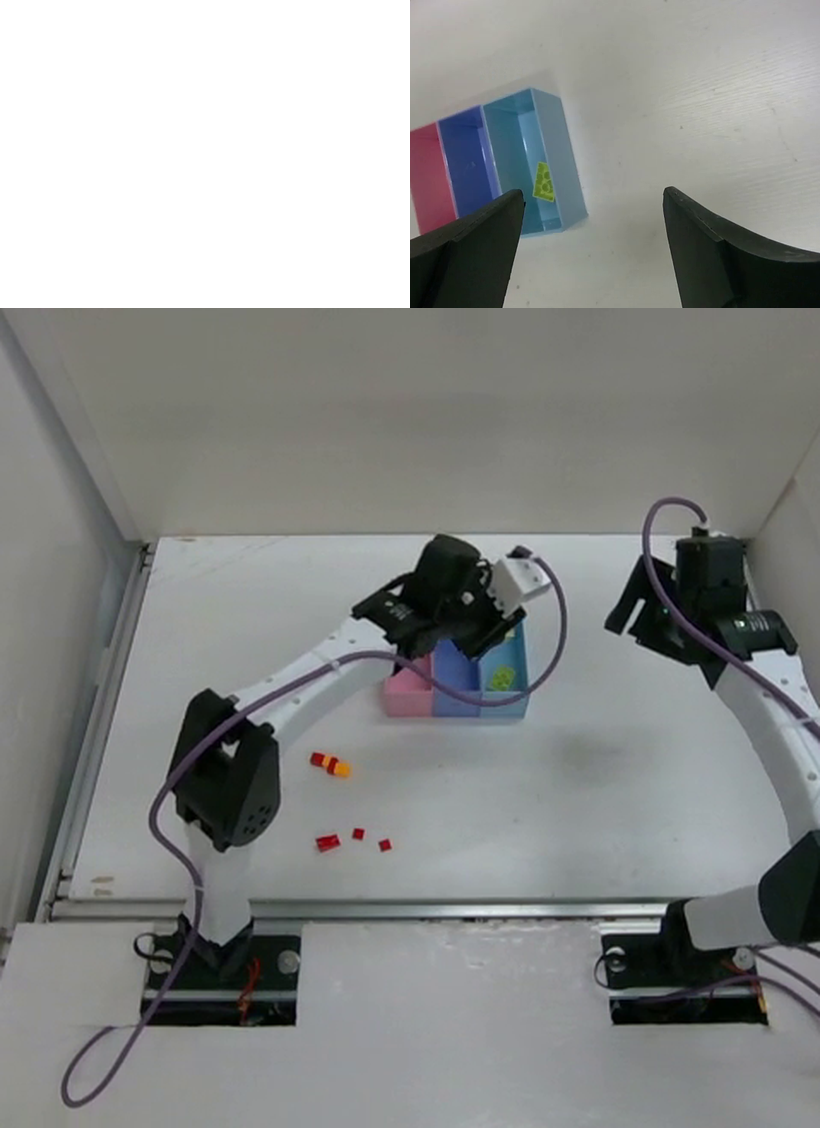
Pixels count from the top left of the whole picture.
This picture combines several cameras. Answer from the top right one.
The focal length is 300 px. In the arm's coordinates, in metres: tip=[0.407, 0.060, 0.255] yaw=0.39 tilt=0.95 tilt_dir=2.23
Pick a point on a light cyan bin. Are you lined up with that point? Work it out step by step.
Light cyan bin: pixel (522, 150)
Where the gripper would land if lowered vertically: (666, 176)
Error right in the picture ≈ -0.195 m
Error up in the picture ≈ 0.037 m
Picture right, in the arm's axes = (cos(yaw), sin(yaw)) = (cos(0.39), sin(0.39)) = (0.925, 0.380)
Picture up, in the arm's axes = (-sin(yaw), cos(yaw)) = (-0.380, 0.925)
Move = error right · picture right + error up · picture up = -0.195 · (0.925, 0.380) + 0.037 · (-0.380, 0.925) = (-0.194, -0.040) m
New position = tip + move = (0.407, 0.060) + (-0.194, -0.040) = (0.213, 0.020) m
Distance to move = √((-0.194)² + (-0.040)²) = 0.198 m
Lined up (within 0.02 m)? 0.198 ≥ 0.02, so no
